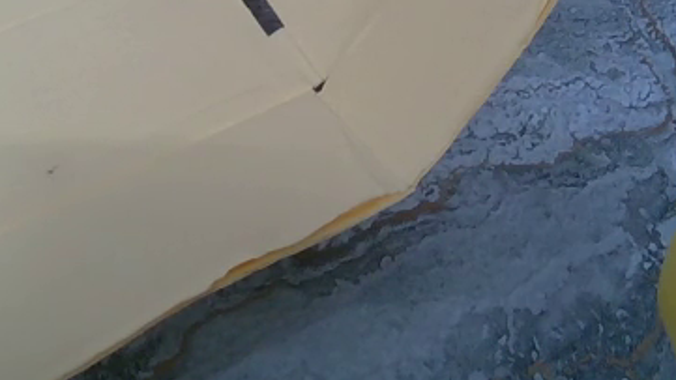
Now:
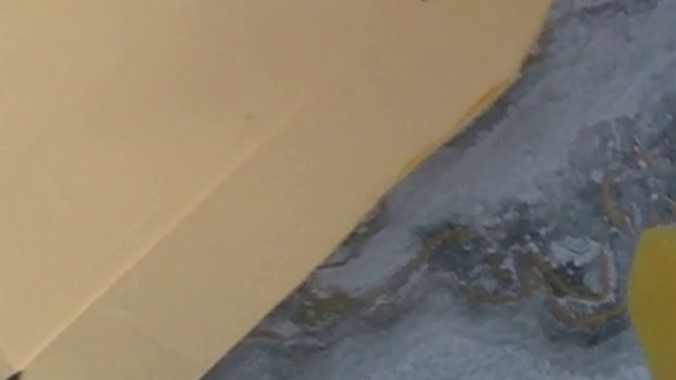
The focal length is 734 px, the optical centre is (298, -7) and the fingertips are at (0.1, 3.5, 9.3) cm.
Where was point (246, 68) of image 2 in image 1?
[73, 112]
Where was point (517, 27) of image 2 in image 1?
[426, 128]
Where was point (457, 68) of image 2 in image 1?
[335, 166]
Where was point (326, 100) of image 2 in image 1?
[158, 180]
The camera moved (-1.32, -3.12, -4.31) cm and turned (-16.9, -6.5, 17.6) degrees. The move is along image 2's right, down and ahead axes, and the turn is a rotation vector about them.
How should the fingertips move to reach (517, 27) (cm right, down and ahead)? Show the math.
In image 1: (426, 128)
Lens distortion: small
Corrected for the turn = (426, 128) rotated by (16.9, 6.5, -17.6) degrees = (515, -146)
Disparity in y = -146 − 27 = -173 px
Pixels from centre = -146 − (-7) = -139 px
Depth = (focal length × move down − pixels from centre × move ahead) / disparity = (734 × (-3.12) − (-139) × (-4.31)) / (-173) = (-2290.08 − 599.09) / (-173) = -2889.17 / (-173) = 16.7 cm
Right of the camera = (x − centre x) × depth / focal length = (517 − 298) × 16.7 / 734 = 5.0 cm
Down from the camera = (y − centre y) × depth / focal length = (27 − (-7)) × 16.7 / 734 = 0.8 cm
Offset = (right, down, depth) − fingertips = (5.0, 0.8, 16.7) − (0.1, 3.5, 9.3) = (4.9, -2.7, 7.4) cm
Between the fingers? no
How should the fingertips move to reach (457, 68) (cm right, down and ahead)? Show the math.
In image 1: (335, 166)
Lens distortion: small
Corrected for the turn = (335, 166) rotated by (16.9, 6.5, -17.6) degrees = (434, -81)
Disparity in y = -81 − 68 = -149 px
Pixels from centre = -81 − (-7) = -74 px
Depth = (focal length × move down − pixels from centre × move ahead) / disparity = (734 × (-3.12) − (-74) × (-4.31)) / (-149) = (-2290.08 − 318.94) / (-149) = -2609.02 / (-149) = 17.5 cm
Right of the camera = (x − centre x) × depth / focal length = (457 − 298) × 17.5 / 734 = 3.8 cm
Down from the camera = (y − centre y) × depth / focal length = (68 − (-7)) × 17.5 / 734 = 1.8 cm
Offset = (right, down, depth) − fingertips = (3.8, 1.8, 17.5) − (0.1, 3.5, 9.3) = (3.7, -1.7, 8.2) cm
Between the fingers? no
